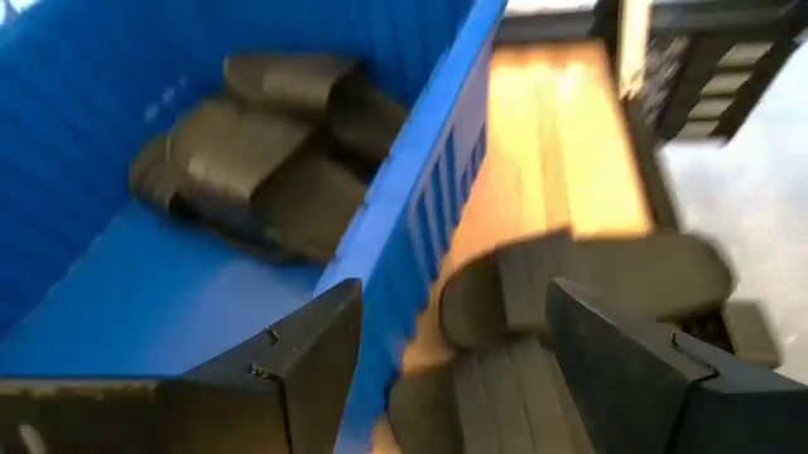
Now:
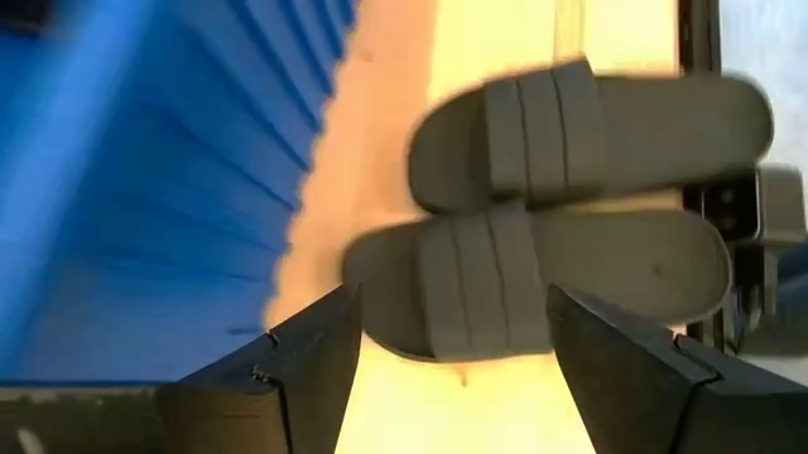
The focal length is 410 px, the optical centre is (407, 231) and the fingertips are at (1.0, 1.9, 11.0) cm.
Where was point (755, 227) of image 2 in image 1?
[733, 349]
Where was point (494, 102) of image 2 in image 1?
[504, 261]
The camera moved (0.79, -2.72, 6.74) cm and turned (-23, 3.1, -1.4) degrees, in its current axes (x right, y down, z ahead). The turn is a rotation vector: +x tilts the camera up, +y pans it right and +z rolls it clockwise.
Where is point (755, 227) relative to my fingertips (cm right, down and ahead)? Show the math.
In image 1: (733, 349)
Lens distortion: small
Without the rotation = (733, 349) rotated by (23, -3.1, 1.4) degrees = (687, 187)
Shift in x = 687 - 755 = -68 px
Pixels from centre = 687 - 407 = 280 px
Depth = (focal length * move right - pixels from centre * move ahead) / shift = (410 * 0.79 - 280 * 6.74) / (-68) = (323.9 - 1887.2) / (-68) = -1563.3 / (-68) = 23.0 cm
Right of the camera ≈ 19.8 cm
Down from the camera ≈ -0.2 cm
Offset = (right, down, depth) - fingertips = (19.8, -0.2, 23.0) - (1.0, 1.9, 11.0) = (18.8, -2.1, 12.0) cm
Between the fingers? no
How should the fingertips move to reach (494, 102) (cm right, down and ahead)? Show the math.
In image 1: (504, 261)
Lens distortion: small
Without the rotation = (504, 261) rotated by (23, -3.1, 1.4) degrees = (486, 94)
Shift in x = 486 - 494 = -8 px, too small to triangulate
Estimated depth ≈ 26.1 cm
Right of the camera = (x - centre x) * depth / focal length = (494 - 407) * 26.1 / 410 = 5.5 cm
Down from the camera = (y - centre y) * depth / focal length = (102 - 231) * 26.1 / 410 = -8.2 cm
Offset = (right, down, depth) - fingertips = (5.5, -8.2, 26.1) - (1.0, 1.9, 11.0) = (4.5, -10.1, 15.1) cm
Between the fingers? no
